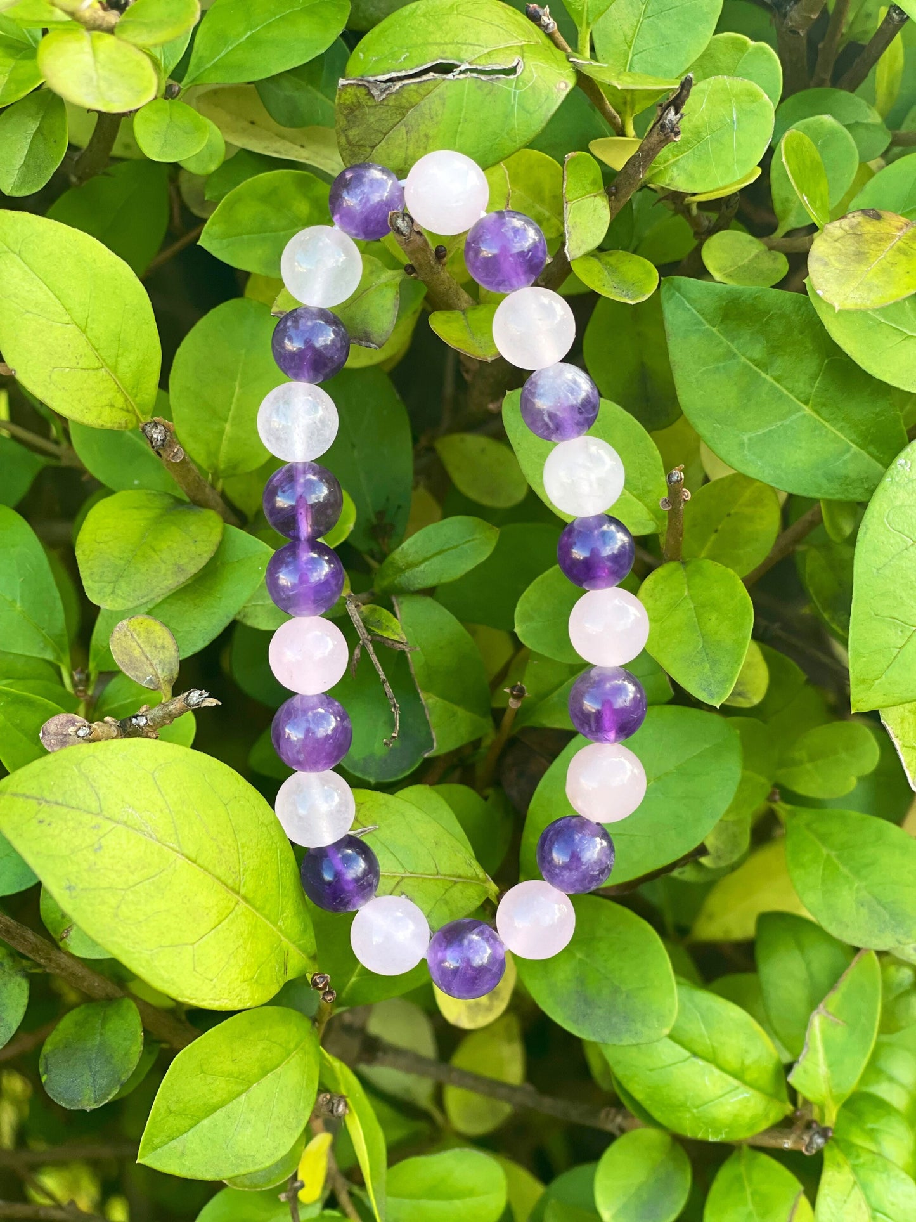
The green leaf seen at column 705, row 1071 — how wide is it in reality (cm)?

1.5cm.

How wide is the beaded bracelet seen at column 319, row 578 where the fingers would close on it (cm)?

3.6cm.

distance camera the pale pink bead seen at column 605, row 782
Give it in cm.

15.5cm.

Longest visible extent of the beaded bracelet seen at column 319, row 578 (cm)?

8.2cm.

